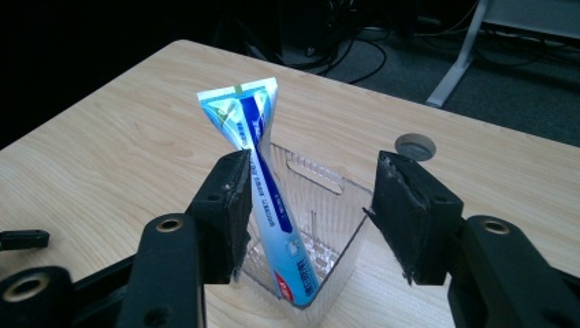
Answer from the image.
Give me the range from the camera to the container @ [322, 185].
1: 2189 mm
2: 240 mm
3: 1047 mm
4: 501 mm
2
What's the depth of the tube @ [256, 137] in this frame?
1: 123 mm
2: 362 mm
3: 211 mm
3
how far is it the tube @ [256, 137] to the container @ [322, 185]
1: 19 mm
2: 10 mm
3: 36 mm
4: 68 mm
4
